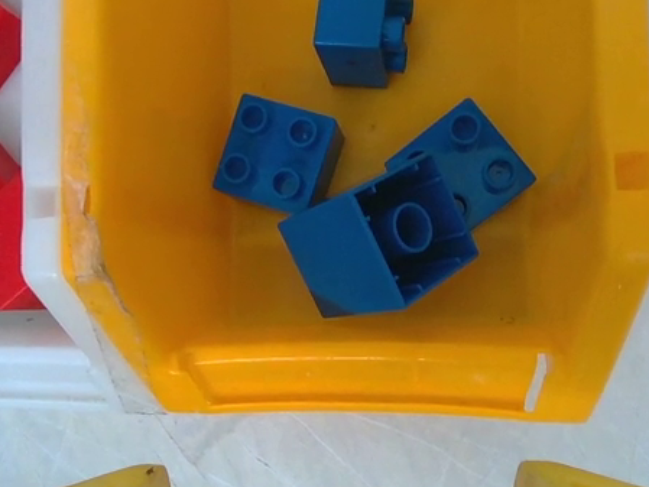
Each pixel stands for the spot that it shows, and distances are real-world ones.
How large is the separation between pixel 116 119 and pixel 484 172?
97 millimetres

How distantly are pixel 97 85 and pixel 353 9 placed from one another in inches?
2.97

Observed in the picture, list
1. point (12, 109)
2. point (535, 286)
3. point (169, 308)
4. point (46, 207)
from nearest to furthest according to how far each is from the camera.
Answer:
point (46, 207) → point (169, 308) → point (535, 286) → point (12, 109)

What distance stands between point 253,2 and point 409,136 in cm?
7.3

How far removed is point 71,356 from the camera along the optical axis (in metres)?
0.160

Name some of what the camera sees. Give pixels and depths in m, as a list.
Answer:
- orange plastic bin (123,220): 0.130 m

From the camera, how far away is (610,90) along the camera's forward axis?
4.16 inches

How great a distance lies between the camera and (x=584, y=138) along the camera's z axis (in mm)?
119

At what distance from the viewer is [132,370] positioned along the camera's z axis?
0.488 ft

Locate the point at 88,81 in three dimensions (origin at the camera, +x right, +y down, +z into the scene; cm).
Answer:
(-5.1, -3.5, 12.6)

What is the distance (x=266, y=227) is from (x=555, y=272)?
0.308 ft

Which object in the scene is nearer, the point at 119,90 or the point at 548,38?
the point at 119,90

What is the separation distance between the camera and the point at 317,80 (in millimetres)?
195

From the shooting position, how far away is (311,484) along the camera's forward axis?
18.7 centimetres

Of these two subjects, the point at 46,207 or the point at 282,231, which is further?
the point at 282,231

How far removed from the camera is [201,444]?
0.196 meters

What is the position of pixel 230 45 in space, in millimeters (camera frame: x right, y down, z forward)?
(-32, -67, 198)

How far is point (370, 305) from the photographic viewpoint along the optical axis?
0.145 meters
